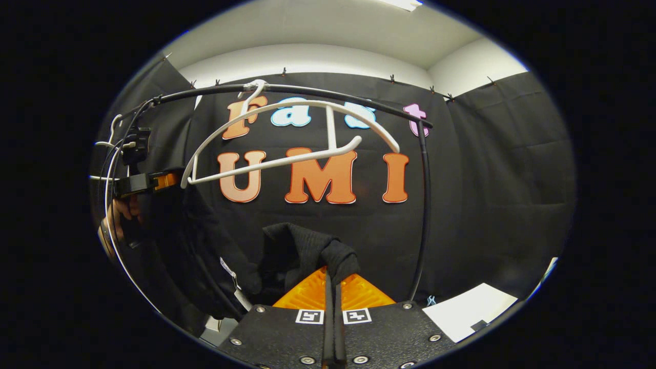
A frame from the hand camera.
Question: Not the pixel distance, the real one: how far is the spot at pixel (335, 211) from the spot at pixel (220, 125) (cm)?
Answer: 99.1 centimeters.

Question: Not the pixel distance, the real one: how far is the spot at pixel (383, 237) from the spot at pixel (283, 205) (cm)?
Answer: 60.6 centimeters.

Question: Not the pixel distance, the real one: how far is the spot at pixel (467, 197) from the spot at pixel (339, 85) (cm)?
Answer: 133.8 centimeters.

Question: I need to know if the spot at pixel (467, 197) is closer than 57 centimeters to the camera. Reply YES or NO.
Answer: NO.

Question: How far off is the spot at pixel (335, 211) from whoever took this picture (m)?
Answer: 0.893 meters.

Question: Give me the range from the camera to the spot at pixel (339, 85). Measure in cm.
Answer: 96.6 centimeters.

